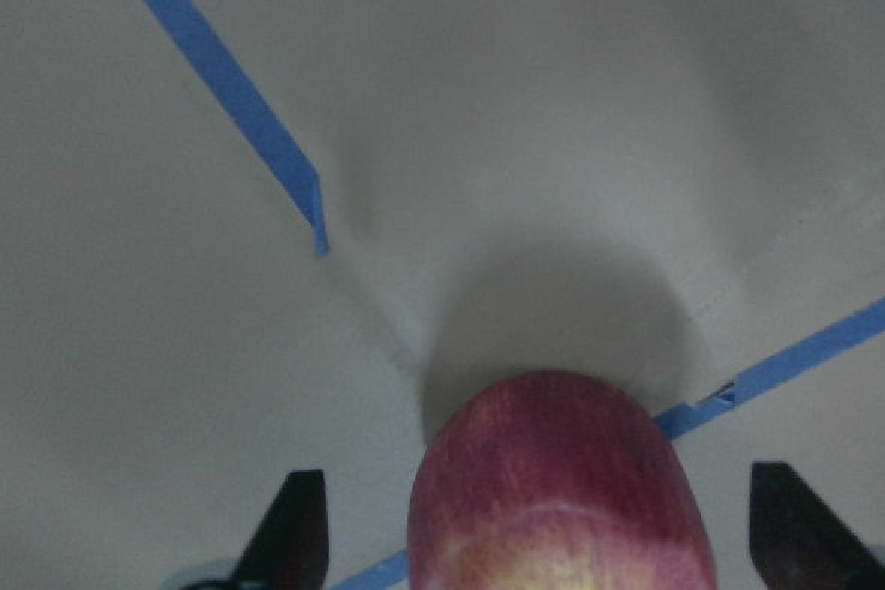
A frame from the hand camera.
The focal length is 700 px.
Centering the tool tip on the maroon apple calls for a sideways translation of 0.3 centimeters right.
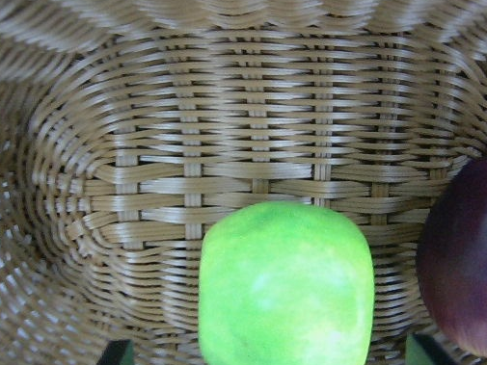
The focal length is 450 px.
Centering the tool tip on the maroon apple calls for a sideways translation of 8.8 centimeters right.
